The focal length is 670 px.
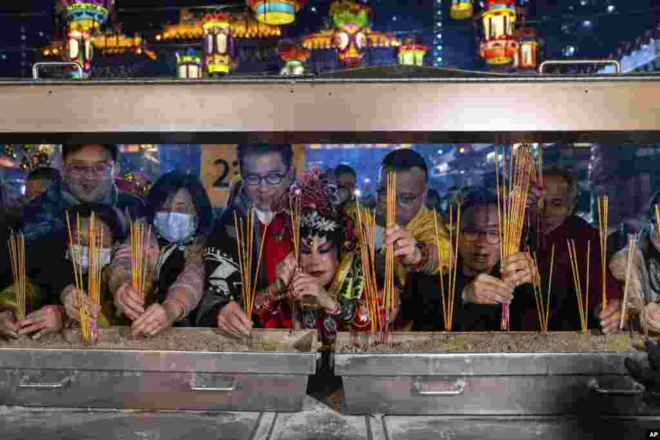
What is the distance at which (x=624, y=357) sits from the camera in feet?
5.40

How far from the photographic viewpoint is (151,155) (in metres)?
19.4

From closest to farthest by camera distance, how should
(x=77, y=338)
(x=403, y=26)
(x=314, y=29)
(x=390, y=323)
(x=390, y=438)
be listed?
(x=390, y=438) → (x=77, y=338) → (x=390, y=323) → (x=314, y=29) → (x=403, y=26)

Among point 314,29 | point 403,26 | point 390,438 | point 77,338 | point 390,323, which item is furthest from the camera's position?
point 403,26

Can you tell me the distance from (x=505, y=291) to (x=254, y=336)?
2.45 feet

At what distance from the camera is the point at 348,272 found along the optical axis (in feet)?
7.40

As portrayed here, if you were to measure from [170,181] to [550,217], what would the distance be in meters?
1.55

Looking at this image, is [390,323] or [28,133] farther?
[390,323]

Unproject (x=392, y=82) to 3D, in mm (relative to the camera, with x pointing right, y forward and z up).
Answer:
(157, 1682, 346)

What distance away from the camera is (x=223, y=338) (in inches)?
76.3

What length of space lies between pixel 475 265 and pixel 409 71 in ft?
3.27

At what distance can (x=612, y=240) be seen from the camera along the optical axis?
9.96 ft

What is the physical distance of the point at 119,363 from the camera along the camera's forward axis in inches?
66.8

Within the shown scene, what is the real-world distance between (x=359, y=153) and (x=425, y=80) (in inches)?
795

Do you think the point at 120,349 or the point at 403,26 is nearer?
the point at 120,349

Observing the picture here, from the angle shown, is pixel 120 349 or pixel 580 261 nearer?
pixel 120 349

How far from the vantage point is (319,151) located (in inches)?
883

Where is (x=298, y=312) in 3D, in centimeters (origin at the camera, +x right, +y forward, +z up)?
(-11, 223, -31)

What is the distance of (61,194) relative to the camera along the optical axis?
2.54 metres

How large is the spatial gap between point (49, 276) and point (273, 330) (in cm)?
99

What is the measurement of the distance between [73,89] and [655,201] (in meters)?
2.06

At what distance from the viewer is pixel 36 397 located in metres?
1.74

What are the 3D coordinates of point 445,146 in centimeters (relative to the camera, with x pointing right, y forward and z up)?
(467, 2692, 297)
